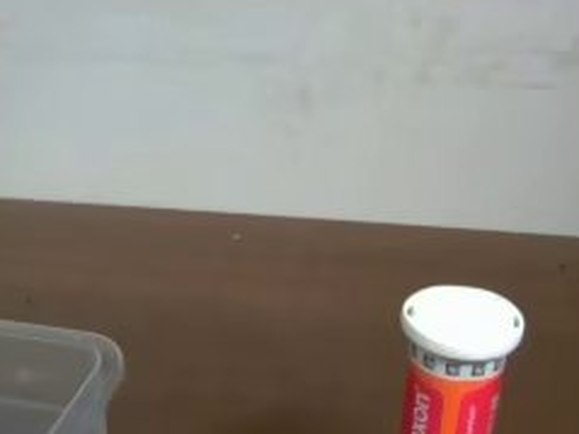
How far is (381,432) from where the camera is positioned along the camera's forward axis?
1.263ft

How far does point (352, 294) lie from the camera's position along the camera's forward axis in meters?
0.514

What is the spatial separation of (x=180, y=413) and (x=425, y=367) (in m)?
0.209

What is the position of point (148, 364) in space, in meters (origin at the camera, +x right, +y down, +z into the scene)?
(-0.079, 0.083, 0.434)

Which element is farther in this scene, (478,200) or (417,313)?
(478,200)

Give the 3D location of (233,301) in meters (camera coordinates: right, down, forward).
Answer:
(-0.036, 0.055, 0.504)

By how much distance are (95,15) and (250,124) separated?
0.451 ft

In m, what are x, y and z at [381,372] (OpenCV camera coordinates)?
(0.051, 0.087, 0.435)

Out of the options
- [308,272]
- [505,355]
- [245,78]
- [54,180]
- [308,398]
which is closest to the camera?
[505,355]

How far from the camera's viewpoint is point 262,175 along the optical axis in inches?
24.17

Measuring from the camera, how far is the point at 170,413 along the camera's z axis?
395 millimetres

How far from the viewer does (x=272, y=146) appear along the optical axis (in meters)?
0.603

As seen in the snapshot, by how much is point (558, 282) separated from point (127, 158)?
0.334 meters

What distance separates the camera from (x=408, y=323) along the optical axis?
0.220 m

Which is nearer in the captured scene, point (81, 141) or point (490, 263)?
point (490, 263)

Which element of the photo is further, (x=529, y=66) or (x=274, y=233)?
(x=274, y=233)

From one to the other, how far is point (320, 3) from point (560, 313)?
0.263 metres

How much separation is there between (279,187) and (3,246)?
211mm

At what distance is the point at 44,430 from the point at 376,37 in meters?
0.372

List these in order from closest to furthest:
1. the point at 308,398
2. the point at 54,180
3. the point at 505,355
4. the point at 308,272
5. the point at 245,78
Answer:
the point at 505,355
the point at 308,398
the point at 308,272
the point at 245,78
the point at 54,180

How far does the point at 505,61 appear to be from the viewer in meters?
0.558

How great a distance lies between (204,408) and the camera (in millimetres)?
400

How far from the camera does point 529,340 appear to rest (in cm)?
46.8
